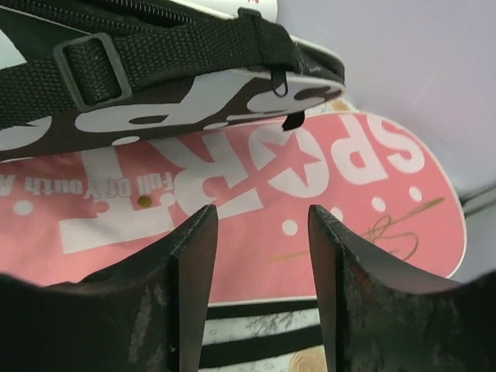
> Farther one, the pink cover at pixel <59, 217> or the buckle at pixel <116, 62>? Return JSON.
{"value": "pink cover"}
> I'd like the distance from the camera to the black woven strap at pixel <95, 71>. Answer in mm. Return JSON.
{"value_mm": 118}
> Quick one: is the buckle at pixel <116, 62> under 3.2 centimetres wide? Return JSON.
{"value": true}
